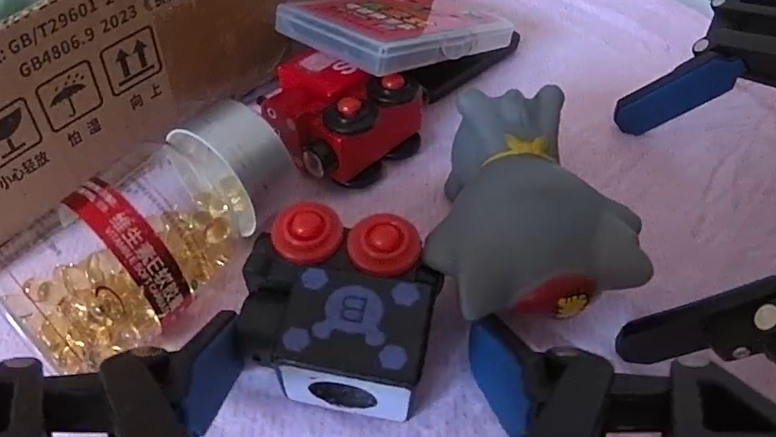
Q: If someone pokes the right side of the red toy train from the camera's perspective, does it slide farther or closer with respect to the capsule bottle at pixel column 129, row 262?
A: closer
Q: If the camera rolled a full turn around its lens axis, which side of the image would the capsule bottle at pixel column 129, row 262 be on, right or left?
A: left
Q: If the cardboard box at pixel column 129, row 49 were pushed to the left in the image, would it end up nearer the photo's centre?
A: no
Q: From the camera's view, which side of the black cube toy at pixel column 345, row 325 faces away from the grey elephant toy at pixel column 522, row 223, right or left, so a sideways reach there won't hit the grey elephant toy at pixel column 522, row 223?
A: left
